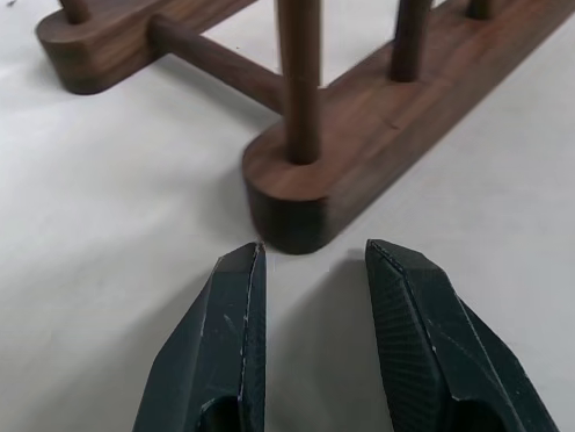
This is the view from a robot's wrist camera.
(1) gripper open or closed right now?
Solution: It's open, with a clear gap between the two fingers.
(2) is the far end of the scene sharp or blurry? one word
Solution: Blurry
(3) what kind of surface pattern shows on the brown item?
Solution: It has a dark wood grain.
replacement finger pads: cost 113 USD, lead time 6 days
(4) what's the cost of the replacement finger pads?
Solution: The replacement finger pads cost 113 USD.
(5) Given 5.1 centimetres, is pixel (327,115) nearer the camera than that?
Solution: No
